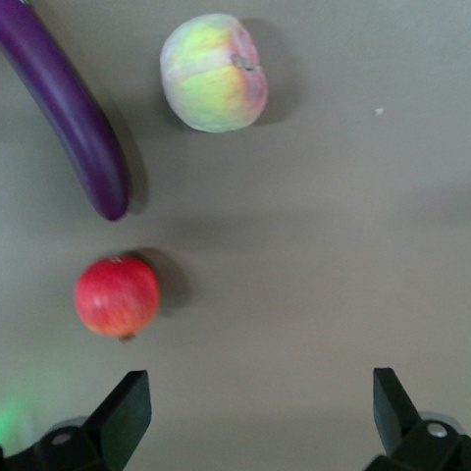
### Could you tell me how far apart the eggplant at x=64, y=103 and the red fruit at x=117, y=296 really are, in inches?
~6.6 inches.

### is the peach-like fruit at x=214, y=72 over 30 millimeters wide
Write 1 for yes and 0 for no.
1

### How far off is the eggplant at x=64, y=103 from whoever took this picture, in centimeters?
~28.8 centimeters.

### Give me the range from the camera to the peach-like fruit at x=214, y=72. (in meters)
~0.240 meters.

